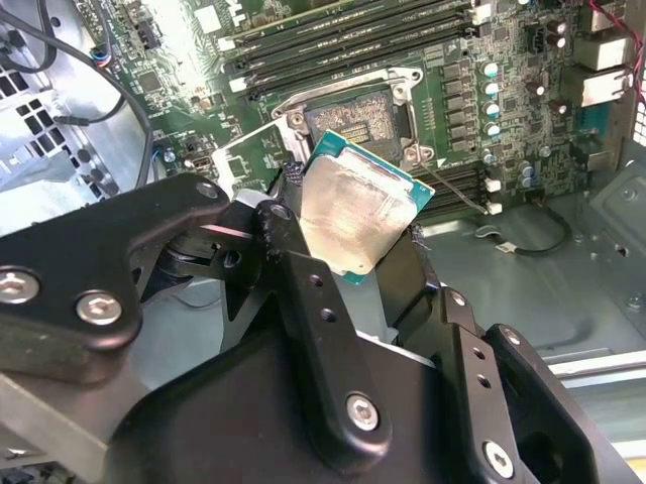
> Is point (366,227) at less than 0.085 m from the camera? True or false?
False
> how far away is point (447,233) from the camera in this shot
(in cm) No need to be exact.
32 cm
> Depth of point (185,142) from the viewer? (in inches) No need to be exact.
11 in
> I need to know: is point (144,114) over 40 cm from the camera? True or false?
False
